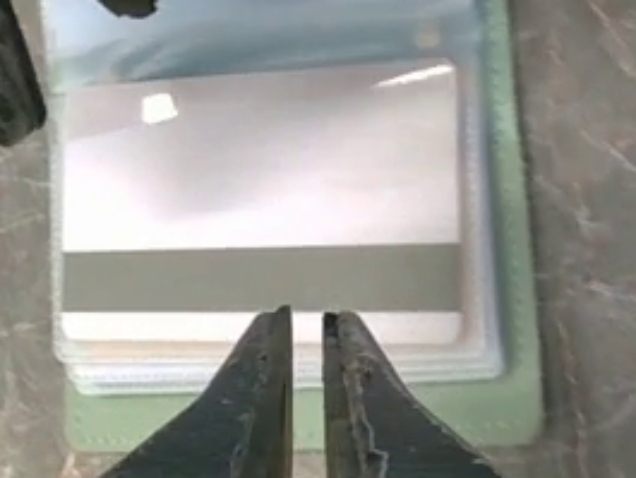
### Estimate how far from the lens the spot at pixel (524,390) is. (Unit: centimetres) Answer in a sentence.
The camera is 19.7 cm from the spot at pixel (524,390).

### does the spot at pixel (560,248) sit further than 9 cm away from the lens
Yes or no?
Yes.

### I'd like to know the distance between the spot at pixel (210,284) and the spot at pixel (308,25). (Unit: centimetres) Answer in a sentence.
I'd say 5.6 cm.

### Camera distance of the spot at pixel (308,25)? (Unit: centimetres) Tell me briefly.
About 20.6 cm.

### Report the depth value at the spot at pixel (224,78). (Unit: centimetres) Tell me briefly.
21.1 cm, roughly.

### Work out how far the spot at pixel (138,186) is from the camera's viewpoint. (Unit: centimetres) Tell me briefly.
21.7 cm or so.

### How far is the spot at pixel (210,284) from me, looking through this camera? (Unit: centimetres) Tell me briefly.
Looks like 21.1 cm.

